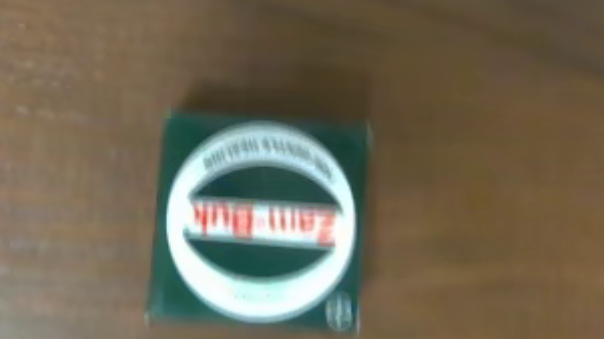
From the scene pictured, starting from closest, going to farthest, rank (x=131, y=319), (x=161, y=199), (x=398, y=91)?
1. (x=161, y=199)
2. (x=131, y=319)
3. (x=398, y=91)

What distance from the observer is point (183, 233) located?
0.611 ft

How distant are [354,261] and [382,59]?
7.5 cm

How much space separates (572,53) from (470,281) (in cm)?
9.1

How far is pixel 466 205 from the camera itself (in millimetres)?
231

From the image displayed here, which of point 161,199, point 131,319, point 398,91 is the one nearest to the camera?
point 161,199

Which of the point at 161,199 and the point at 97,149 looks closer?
the point at 161,199

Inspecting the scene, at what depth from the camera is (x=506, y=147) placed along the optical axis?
23.5cm

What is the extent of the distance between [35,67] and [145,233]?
6.5 cm

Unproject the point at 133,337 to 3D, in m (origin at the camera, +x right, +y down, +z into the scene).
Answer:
(-0.055, 0.055, 0.208)

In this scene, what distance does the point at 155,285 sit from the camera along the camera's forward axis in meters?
0.186

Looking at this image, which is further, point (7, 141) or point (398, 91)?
point (398, 91)

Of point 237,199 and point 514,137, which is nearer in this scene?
point 237,199

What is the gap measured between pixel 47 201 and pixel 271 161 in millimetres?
76

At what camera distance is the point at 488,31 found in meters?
0.237

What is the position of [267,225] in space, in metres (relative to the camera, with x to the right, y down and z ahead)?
(-0.010, 0.016, 0.190)

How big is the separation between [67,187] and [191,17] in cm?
7.0

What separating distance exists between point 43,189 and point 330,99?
100mm

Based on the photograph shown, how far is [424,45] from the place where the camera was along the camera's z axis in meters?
0.232

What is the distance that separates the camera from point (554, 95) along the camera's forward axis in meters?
0.240

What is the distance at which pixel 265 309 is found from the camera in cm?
18.9

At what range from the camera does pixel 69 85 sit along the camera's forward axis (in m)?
0.210

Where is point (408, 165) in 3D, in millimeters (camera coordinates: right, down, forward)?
(36, -1, 229)
